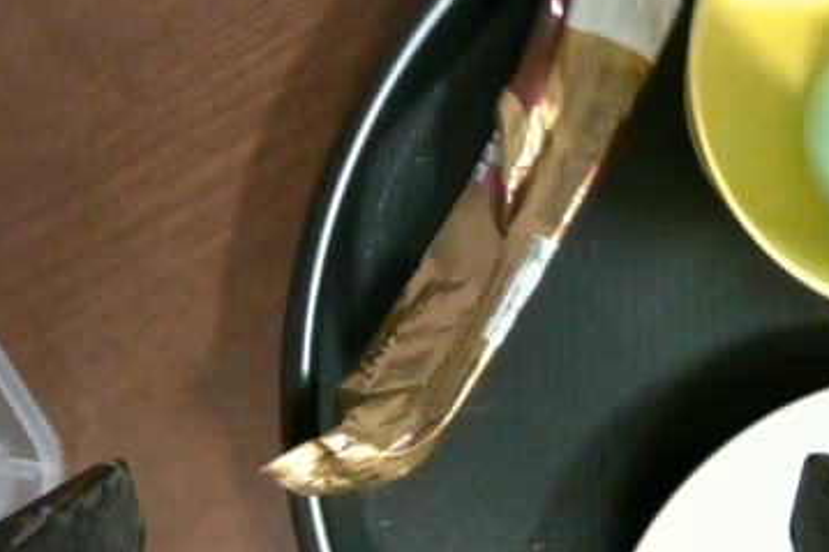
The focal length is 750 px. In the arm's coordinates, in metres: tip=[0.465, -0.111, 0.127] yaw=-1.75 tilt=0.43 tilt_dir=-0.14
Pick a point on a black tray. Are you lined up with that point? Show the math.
Black tray: pixel (668, 338)
Where the gripper would land: (476, 355)
Gap right in the image ≈ 0.057 m
Gap up in the image ≈ -0.002 m
Image right, in the arm's axes = (cos(yaw), sin(yaw)) = (cos(-1.75), sin(-1.75)) = (-0.178, -0.984)
Image up, in the arm's axes = (-sin(yaw), cos(yaw)) = (0.984, -0.178)
Move = gap right × image right + gap up × image up = 0.057 × (-0.178, -0.984) + (-0.002) × (0.984, -0.178) = (-0.012, -0.056) m
Goal = tip + move = (0.465, -0.111) + (-0.012, -0.056) = (0.453, -0.167) m
Distance to move = √((-0.012)² + (-0.056)²) = 0.057 m
Lined up (within 0.02 m)? 0.057 ≥ 0.02, so no
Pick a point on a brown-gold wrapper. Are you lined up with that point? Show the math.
Brown-gold wrapper: pixel (613, 8)
Where the gripper would land: (476, 355)
Gap right in the image ≈ 0.035 m
Gap up in the image ≈ 0.091 m
Image right, in the arm's axes = (cos(yaw), sin(yaw)) = (cos(-1.75), sin(-1.75)) = (-0.178, -0.984)
Image up, in the arm's axes = (-sin(yaw), cos(yaw)) = (0.984, -0.178)
Move = gap right × image right + gap up × image up = 0.035 × (-0.178, -0.984) + 0.091 × (0.984, -0.178) = (0.083, -0.051) m
Goal = tip + move = (0.465, -0.111) + (0.083, -0.051) = (0.548, -0.162) m
Distance to move = √(0.083² + (-0.051)²) = 0.097 m
Lined up (within 0.02 m)? 0.097 ≥ 0.02, so no
